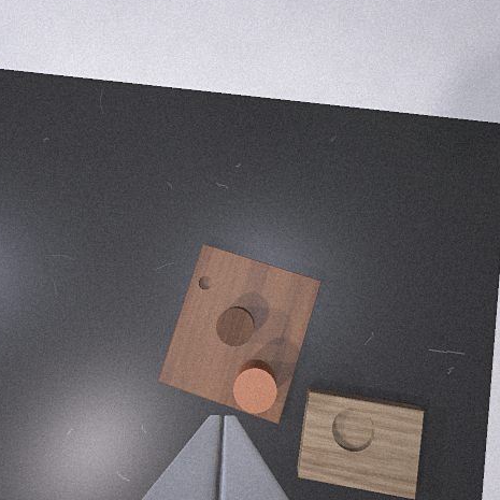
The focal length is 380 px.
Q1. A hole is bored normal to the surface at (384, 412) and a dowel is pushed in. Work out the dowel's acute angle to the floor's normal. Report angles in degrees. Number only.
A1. 0

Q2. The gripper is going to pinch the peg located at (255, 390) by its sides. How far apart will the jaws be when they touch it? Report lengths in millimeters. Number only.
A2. 25

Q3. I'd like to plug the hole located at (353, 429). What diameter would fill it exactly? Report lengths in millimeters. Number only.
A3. 26

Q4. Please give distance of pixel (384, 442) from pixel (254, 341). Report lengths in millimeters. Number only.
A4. 101

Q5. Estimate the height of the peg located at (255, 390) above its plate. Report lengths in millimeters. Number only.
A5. 25

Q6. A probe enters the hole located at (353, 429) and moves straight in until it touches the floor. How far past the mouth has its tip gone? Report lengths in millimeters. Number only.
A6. 5

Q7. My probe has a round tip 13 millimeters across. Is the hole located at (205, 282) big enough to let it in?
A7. no

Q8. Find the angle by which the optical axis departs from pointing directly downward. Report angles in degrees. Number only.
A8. 5

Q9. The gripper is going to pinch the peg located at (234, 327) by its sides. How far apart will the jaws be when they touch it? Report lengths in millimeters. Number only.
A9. 24

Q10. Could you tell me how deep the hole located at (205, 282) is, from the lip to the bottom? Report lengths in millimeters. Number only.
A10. 4

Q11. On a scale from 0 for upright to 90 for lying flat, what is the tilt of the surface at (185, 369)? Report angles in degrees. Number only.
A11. 90

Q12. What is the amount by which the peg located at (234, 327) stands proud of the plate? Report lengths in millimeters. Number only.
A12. 15

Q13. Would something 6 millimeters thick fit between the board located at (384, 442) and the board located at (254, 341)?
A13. yes

